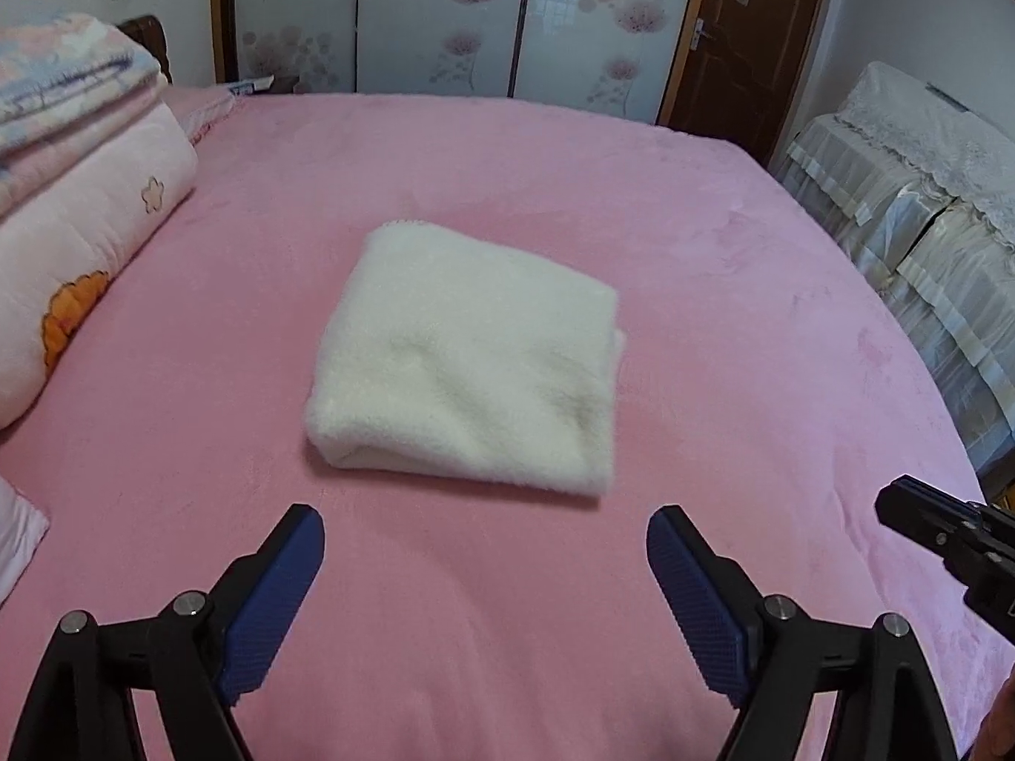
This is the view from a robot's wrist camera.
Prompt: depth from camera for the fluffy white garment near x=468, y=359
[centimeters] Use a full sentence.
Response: From where the picture was taken, the fluffy white garment near x=468, y=359 is about 40.1 cm away.

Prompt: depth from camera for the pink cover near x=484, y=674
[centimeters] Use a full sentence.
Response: From where the picture was taken, the pink cover near x=484, y=674 is about 28.5 cm away.

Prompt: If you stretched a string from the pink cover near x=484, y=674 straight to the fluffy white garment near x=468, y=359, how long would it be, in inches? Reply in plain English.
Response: Straight-line distance, the pink cover near x=484, y=674 to the fluffy white garment near x=468, y=359: 10.3 in.

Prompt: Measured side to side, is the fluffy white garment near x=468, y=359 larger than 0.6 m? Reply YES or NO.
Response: NO

